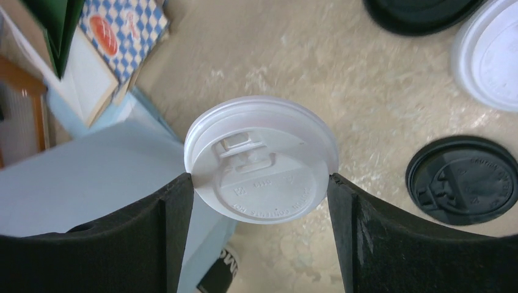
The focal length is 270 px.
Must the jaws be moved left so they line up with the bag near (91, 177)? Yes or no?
yes
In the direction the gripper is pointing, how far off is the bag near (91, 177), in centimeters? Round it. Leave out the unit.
7
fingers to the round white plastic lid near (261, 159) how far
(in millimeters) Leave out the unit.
14
